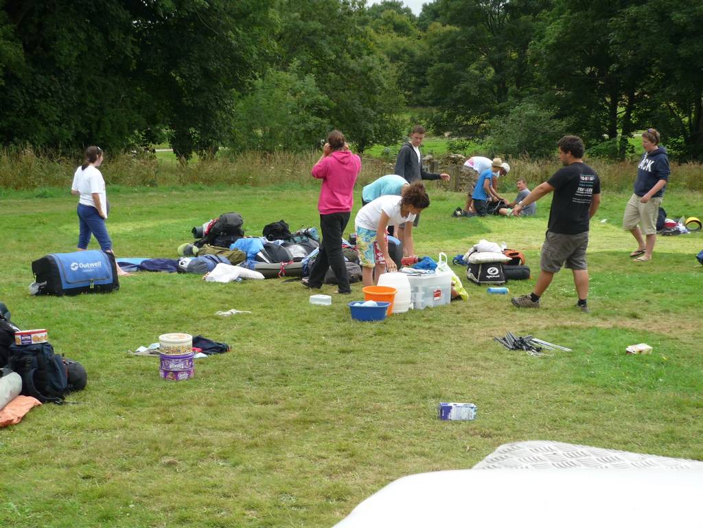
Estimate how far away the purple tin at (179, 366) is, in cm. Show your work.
Endpoints: (159, 366), (194, 366)
Real size: about 27.3 cm
Size in the image = 194 - 159 = 35 px
Focal length: about 780 px
Distance from the camera = focal length * real size / size in the image = 780 * 27.3 / 35 = 608.4 cm
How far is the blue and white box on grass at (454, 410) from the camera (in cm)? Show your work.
Endpoints: (437, 411), (476, 412)
Real size: about 26.3 cm
Size in the image = sqrt((476 - 437)^2 + (412 - 411)^2) = 39 px
Distance from the camera = focal length * real size / size in the image = 780 * 26.3 / 39 = 526.0 cm
